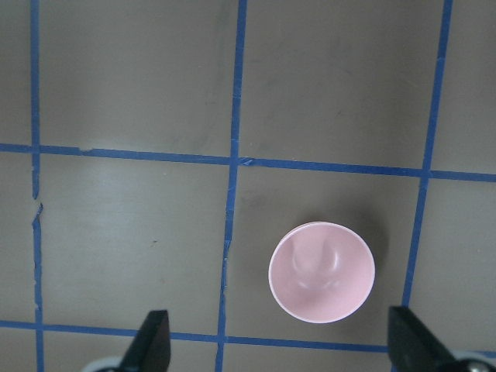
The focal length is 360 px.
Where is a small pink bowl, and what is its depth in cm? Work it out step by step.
Position in the image: (321, 267)
Opposite edges: (309, 322), (333, 224)
Size in pixels = √((333 - 309)² + (322 - 224)²) = 101 px
True size ≈ 11.7 cm
Distance = focal length · true size / size in pixels = 360 · 11.7 / 101 = 41.7 cm
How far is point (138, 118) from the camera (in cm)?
43.4
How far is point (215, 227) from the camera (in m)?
0.456
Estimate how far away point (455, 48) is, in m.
0.418
